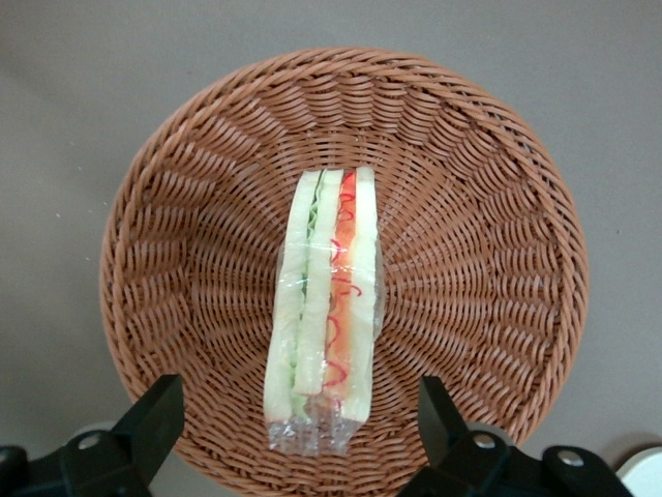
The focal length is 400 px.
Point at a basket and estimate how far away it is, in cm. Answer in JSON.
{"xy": [486, 271], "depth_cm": 27.7}
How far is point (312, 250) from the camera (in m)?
0.213
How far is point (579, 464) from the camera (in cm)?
9.2
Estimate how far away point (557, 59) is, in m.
0.266
